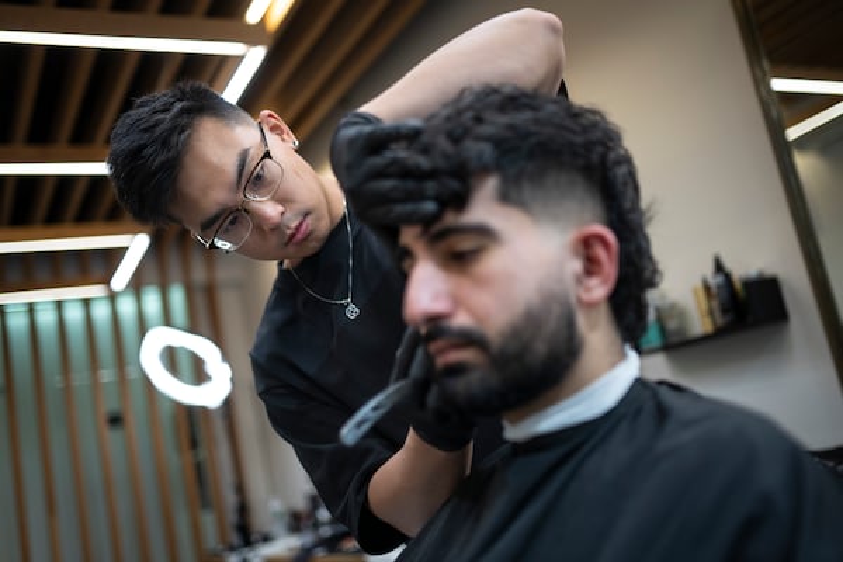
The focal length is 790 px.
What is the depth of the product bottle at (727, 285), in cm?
325.8
